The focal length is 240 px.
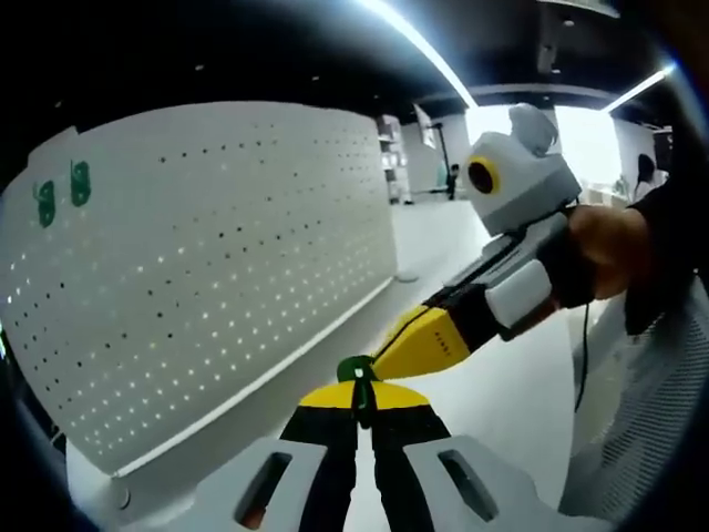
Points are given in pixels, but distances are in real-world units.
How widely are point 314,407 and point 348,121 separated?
44.2 centimetres

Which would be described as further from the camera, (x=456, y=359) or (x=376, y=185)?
(x=376, y=185)

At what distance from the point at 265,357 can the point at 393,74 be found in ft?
13.206

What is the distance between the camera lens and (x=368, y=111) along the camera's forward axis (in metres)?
3.833

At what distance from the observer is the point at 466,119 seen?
397.6cm

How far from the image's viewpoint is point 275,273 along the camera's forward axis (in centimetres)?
29.6

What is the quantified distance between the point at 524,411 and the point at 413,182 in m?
4.966

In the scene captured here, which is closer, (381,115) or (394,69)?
(394,69)

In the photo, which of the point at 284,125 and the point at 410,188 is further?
the point at 410,188

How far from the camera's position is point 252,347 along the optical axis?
10.74 inches

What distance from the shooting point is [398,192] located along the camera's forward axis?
4012 millimetres

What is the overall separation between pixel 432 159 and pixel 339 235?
473.1 centimetres

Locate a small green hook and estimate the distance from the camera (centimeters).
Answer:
(355, 371), 10.6 centimeters

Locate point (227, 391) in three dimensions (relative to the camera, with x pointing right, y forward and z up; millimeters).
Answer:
(-170, 241, -156)

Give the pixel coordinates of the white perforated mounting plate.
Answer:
[209, 277]

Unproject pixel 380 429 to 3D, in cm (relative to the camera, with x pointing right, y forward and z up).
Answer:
(0.7, 6.7, -5.4)

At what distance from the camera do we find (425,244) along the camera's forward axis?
0.742 m

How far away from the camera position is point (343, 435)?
0.209ft

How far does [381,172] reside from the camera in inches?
18.55
